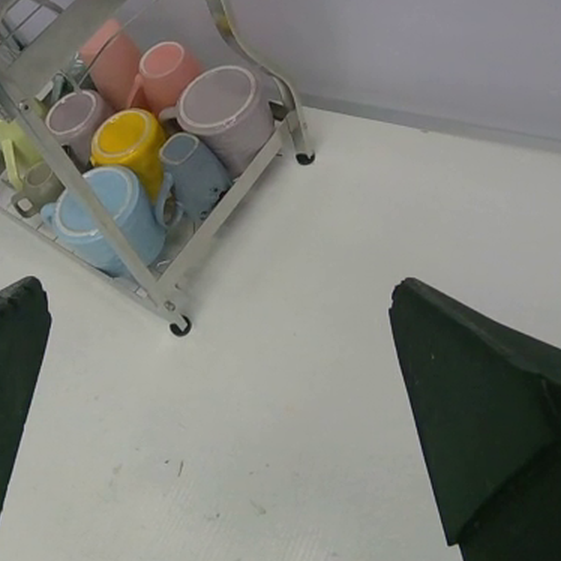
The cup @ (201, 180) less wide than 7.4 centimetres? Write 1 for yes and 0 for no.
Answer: 1
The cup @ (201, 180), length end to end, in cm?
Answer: 8.7 centimetres
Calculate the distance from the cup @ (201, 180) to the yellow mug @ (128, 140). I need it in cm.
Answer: 10.0 centimetres
